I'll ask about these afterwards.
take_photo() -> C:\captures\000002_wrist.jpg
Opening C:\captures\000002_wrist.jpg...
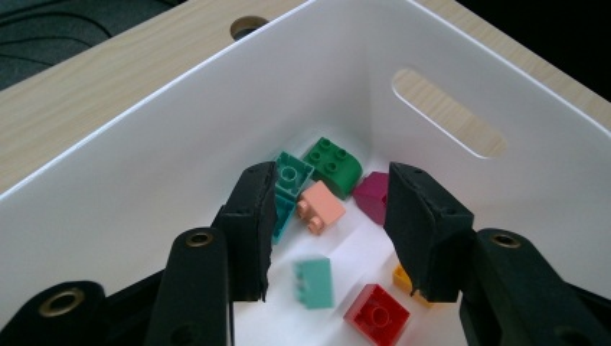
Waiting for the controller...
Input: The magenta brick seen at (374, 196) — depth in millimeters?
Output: The depth of the magenta brick seen at (374, 196) is 246 mm.
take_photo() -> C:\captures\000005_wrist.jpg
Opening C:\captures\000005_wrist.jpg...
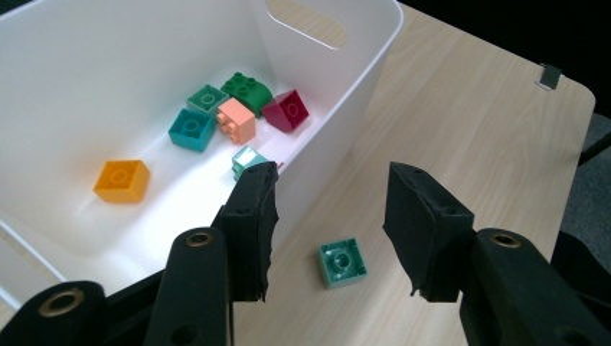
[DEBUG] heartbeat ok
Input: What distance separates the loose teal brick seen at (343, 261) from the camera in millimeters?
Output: Along the camera's viewing axis, the loose teal brick seen at (343, 261) is 256 mm out.
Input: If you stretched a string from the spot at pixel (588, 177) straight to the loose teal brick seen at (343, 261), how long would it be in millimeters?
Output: In the real scene, the spot at pixel (588, 177) and the loose teal brick seen at (343, 261) are separated by 1291 mm, point to point.
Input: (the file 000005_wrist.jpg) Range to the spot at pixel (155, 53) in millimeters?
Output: The distance between the lens and the spot at pixel (155, 53) is 265 mm.
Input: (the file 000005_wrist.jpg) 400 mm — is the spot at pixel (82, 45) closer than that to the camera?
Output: yes
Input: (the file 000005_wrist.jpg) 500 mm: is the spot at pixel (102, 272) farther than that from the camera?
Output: no
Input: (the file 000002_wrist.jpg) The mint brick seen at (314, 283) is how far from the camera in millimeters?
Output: Measured from the camera, the mint brick seen at (314, 283) is 230 mm away.
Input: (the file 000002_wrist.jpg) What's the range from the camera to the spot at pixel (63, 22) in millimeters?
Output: The photo places the spot at pixel (63, 22) at a depth of 1164 mm.
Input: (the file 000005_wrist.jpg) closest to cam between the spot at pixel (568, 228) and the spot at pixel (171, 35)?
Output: Of the spot at pixel (568, 228) and the spot at pixel (171, 35), the one in front from the camera's view is the spot at pixel (171, 35).
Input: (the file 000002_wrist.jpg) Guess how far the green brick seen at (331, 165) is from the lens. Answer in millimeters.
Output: The green brick seen at (331, 165) is at a depth of 263 mm.
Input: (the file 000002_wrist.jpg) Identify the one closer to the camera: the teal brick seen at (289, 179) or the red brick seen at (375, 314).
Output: From the camera's viewpoint, the closer of the teal brick seen at (289, 179) and the red brick seen at (375, 314) is the red brick.
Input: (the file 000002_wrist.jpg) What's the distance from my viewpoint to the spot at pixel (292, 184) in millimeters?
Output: The spot at pixel (292, 184) is at a depth of 250 mm.
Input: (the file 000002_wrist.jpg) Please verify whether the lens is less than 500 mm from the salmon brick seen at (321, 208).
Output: yes
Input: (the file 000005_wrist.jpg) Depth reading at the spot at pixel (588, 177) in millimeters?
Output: The distance between the lens and the spot at pixel (588, 177) is 1102 mm.
